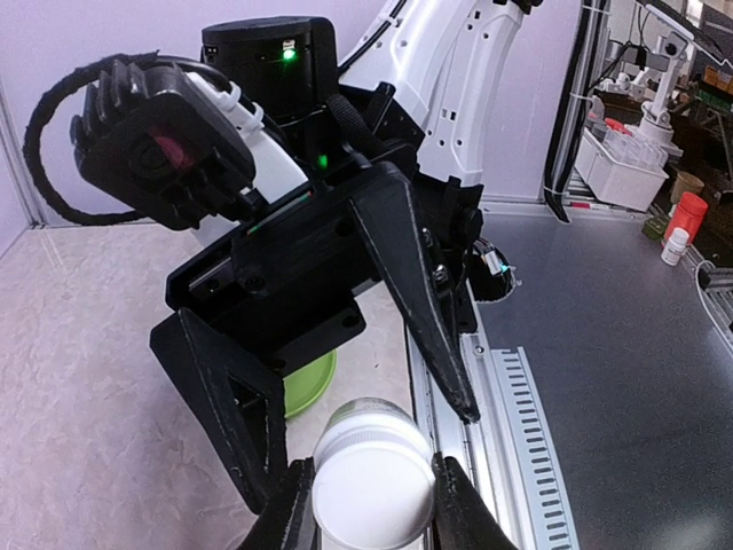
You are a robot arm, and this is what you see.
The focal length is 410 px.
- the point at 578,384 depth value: 383 mm
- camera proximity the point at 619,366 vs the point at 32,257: The point at 619,366
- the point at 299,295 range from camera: 161 mm
